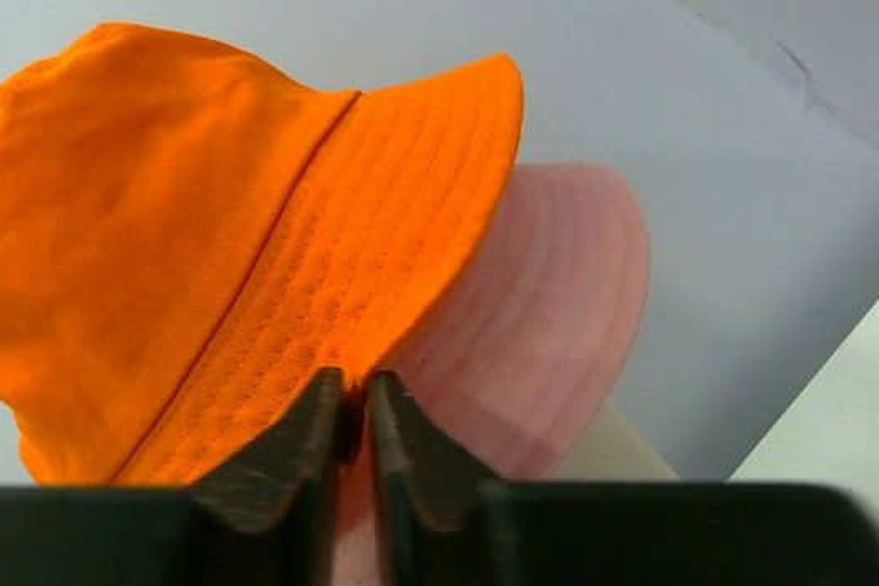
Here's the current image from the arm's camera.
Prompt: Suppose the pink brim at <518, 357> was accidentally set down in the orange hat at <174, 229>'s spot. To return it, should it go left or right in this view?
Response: right

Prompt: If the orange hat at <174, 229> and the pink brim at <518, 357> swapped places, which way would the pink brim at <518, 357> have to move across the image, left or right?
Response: left

